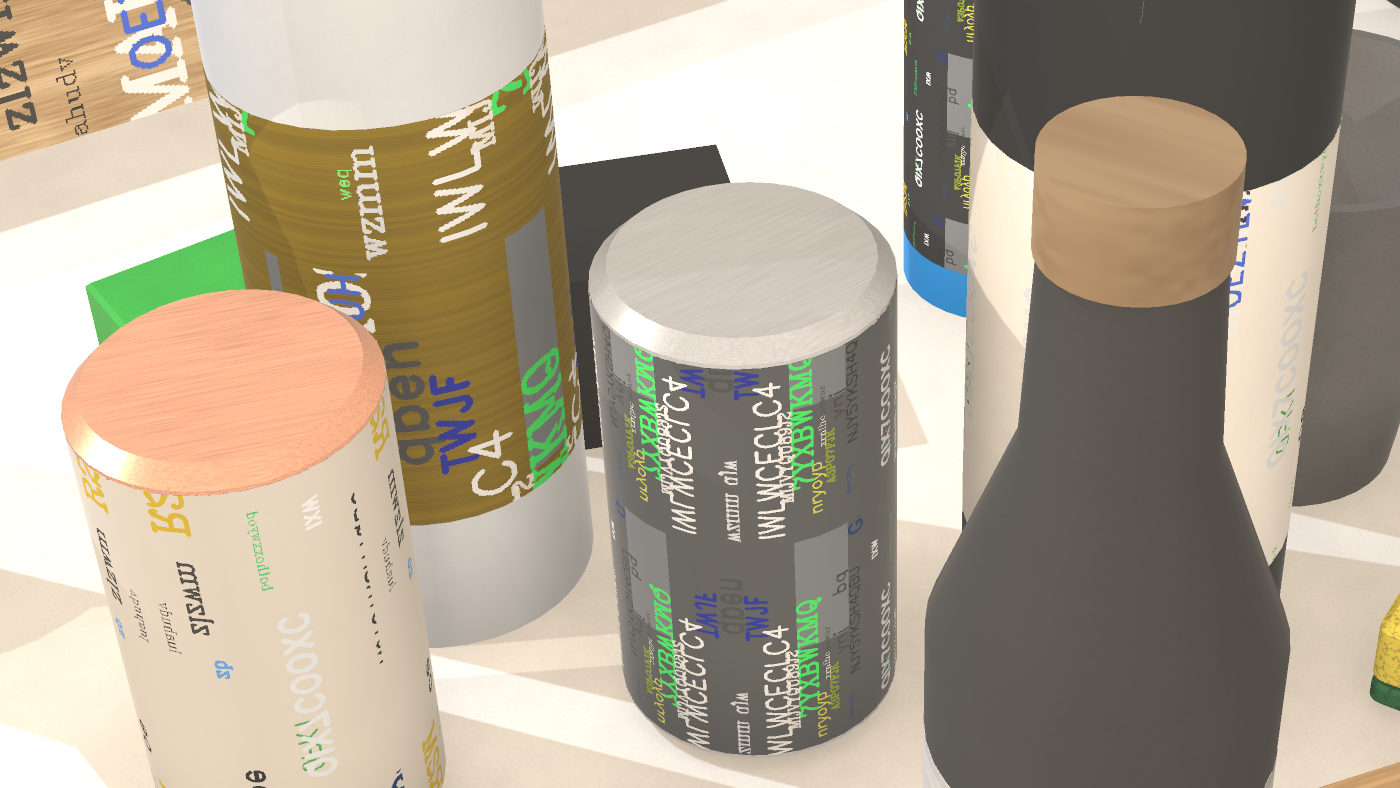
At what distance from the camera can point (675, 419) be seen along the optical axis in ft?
1.724

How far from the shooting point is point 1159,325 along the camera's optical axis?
0.363 metres

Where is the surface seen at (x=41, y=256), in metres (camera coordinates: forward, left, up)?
(0.767, 0.201, 0.042)

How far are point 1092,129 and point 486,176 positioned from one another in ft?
0.688

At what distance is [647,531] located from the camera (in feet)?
1.811

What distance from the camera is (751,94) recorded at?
2.700ft

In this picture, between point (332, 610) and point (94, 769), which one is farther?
point (94, 769)

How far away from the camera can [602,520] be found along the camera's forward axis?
65.8 centimetres

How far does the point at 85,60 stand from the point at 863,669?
450 mm

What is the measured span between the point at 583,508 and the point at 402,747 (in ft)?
0.331

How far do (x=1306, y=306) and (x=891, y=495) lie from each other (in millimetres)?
100

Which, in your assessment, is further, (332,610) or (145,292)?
(145,292)

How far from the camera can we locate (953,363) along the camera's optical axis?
2.309 feet

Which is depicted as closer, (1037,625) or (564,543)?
(1037,625)

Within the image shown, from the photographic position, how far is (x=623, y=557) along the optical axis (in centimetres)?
56.8

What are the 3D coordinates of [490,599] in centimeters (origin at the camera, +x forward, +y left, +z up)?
(61.7, 5.1, -5.0)

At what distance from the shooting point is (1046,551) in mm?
389
